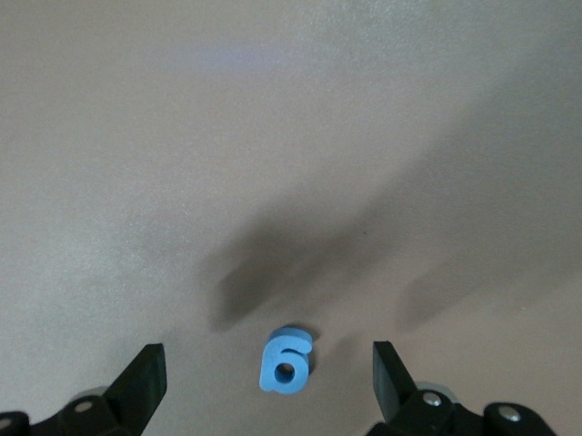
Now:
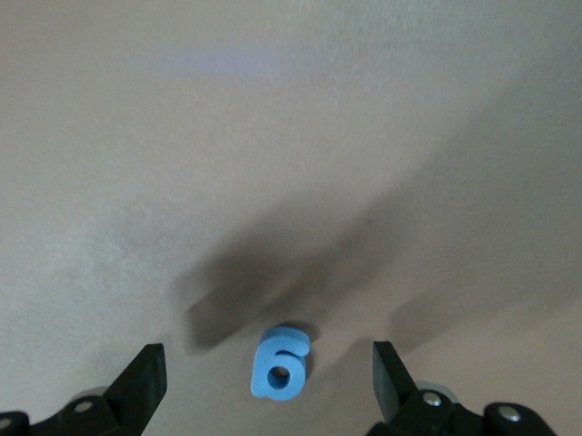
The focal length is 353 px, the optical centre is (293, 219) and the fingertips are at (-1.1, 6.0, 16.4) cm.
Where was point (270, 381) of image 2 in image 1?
[277, 376]
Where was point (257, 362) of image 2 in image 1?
[264, 359]
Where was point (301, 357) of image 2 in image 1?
[305, 354]
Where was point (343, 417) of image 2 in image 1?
[344, 409]
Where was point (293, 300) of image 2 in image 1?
[299, 298]
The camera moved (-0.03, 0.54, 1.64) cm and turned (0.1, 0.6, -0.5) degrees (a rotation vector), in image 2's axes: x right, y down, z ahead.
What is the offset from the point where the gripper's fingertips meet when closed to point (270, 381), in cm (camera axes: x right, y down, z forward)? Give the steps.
In image 1: (277, 376)
Lens distortion: small
Corrected for the turn = (277, 376) rotated by (-0.1, -0.6, 0.5) degrees = (272, 377)
Disparity in y = 377 - 381 = -4 px, too small to triangulate
Estimated depth ≈ 15.7 cm
Right of the camera = (x - centre x) * depth / focal length = (270 - 293) * 15.7 / 353 = -1.0 cm
Down from the camera = (y - centre y) * depth / focal length = (381 - 219) * 15.7 / 353 = 7.2 cm
Offset = (right, down, depth) - fingertips = (-1.0, 7.2, 15.7) - (-1.1, 6.0, 16.4) = (0.1, 1.2, -0.7) cm
Between the fingers? maybe
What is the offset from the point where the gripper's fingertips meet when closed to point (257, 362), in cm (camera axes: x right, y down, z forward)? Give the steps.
In image 1: (264, 359)
Lens distortion: small
Corrected for the turn = (264, 359) rotated by (-0.1, -0.6, 0.5) degrees = (259, 360)
Disparity in x = 259 - 257 = 2 px, too small to triangulate
Estimated depth ≈ 15.4 cm
Right of the camera = (x - centre x) * depth / focal length = (257 - 293) * 15.4 / 353 = -1.6 cm
Down from the camera = (y - centre y) * depth / focal length = (362 - 219) * 15.4 / 353 = 6.2 cm
Offset = (right, down, depth) - fingertips = (-1.6, 6.2, 15.4) - (-1.1, 6.0, 16.4) = (-0.5, 0.2, -1.0) cm
Between the fingers? yes
